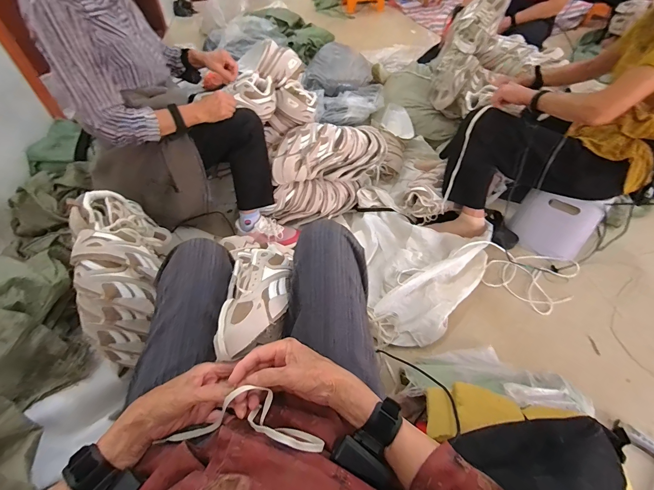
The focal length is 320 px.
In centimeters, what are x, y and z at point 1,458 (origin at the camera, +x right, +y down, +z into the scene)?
(-53.6, 35.2, 52.2)

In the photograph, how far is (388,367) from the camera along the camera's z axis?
0.832m

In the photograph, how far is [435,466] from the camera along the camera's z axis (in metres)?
0.347

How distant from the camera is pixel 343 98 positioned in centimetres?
147.4

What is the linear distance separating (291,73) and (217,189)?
0.459 meters

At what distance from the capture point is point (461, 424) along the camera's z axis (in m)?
0.504

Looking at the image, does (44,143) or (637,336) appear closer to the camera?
(637,336)

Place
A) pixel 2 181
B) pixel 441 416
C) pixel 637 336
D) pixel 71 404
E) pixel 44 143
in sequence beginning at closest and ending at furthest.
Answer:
pixel 441 416 → pixel 71 404 → pixel 637 336 → pixel 2 181 → pixel 44 143

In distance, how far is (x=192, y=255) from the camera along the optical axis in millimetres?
550

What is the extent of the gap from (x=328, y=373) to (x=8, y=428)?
56.4cm

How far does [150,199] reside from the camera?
918 millimetres

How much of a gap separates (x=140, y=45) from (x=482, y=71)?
1.155 m

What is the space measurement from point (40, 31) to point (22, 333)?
1.962ft

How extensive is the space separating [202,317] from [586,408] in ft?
2.526

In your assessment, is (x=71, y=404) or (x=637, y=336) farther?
(x=637, y=336)

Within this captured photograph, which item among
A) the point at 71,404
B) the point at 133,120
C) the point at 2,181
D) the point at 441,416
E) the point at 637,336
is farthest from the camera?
the point at 2,181

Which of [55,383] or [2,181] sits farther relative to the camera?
[2,181]

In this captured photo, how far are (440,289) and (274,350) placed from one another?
655mm

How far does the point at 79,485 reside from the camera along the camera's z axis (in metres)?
0.337

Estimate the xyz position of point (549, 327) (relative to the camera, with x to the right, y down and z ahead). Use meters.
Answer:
(0.634, 0.236, 0.905)

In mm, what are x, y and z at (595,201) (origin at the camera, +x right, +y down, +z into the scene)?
(757, -122, 894)

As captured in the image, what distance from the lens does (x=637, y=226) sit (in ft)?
3.496

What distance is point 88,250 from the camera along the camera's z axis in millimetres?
614
